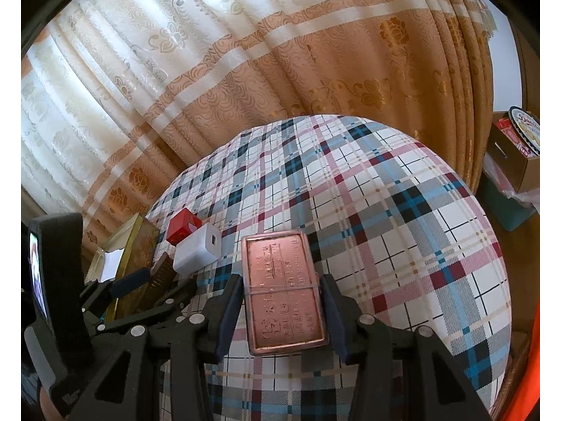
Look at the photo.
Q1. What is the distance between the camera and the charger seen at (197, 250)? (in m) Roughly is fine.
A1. 0.18 m

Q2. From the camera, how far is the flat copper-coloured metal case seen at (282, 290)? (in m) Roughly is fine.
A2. 0.11 m

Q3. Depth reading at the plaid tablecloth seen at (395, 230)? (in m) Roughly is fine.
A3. 0.11 m

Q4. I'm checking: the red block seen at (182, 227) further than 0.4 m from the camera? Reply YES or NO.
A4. NO

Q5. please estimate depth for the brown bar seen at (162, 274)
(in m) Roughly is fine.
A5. 0.19 m

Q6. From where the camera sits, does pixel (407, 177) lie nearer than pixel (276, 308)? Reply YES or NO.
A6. NO

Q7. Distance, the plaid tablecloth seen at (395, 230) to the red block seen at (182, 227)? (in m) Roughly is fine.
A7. 0.21 m

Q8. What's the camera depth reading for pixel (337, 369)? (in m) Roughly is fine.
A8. 0.08 m

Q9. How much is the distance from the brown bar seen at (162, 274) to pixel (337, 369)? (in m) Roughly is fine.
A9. 0.20 m

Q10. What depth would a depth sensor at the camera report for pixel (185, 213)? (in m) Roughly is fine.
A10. 0.23 m

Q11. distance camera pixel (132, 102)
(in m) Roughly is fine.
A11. 0.35 m

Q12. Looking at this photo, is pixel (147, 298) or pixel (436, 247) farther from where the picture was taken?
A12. pixel (147, 298)

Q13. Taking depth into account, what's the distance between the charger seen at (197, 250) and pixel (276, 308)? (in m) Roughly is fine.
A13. 0.11 m

